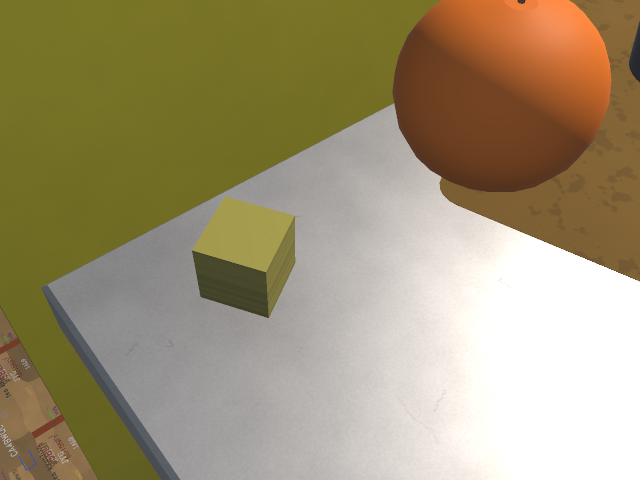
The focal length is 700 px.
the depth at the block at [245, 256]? 22 cm
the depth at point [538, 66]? 22 cm
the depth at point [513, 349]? 23 cm
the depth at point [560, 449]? 21 cm
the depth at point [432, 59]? 24 cm
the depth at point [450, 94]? 23 cm
